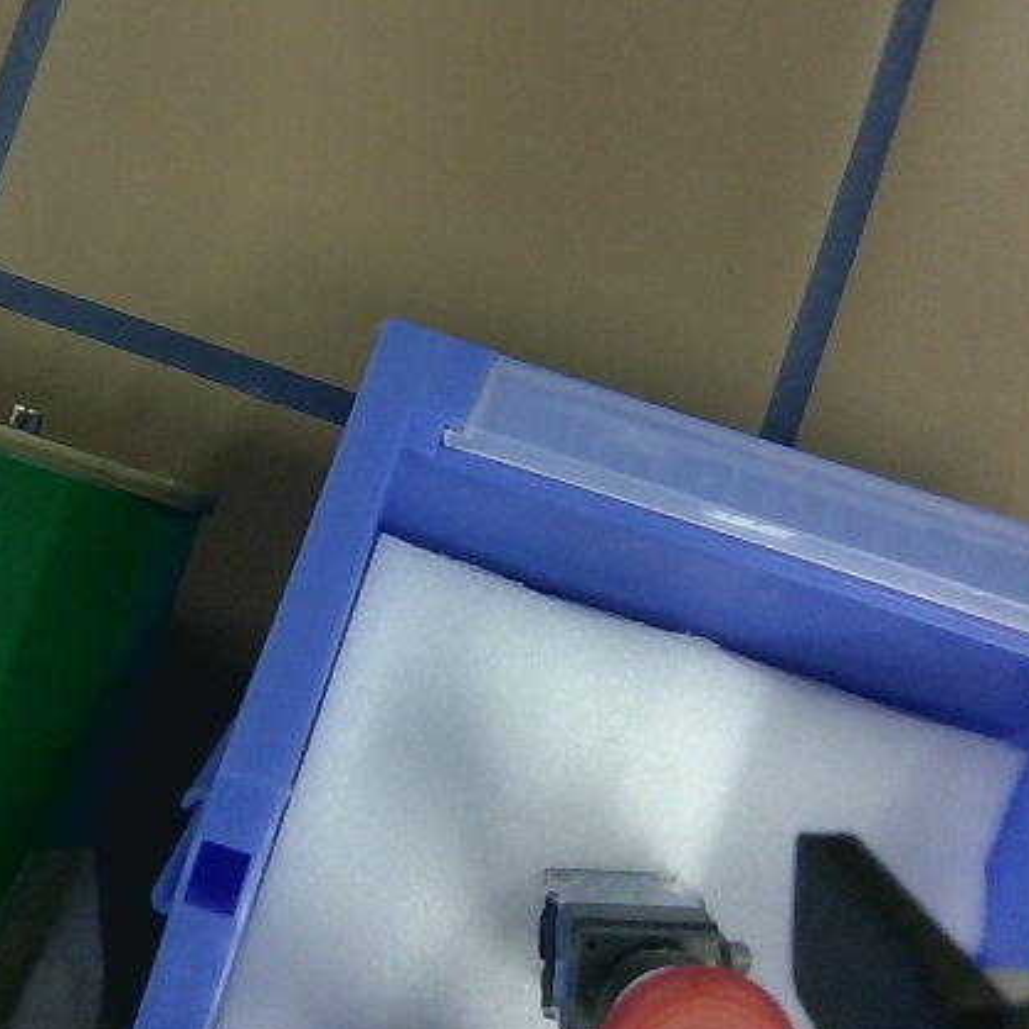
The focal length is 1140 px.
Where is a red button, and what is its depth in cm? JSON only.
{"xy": [684, 1005], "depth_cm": 21.1}
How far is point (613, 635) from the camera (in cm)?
28.3
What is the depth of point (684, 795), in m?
0.282
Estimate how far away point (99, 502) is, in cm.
24.8
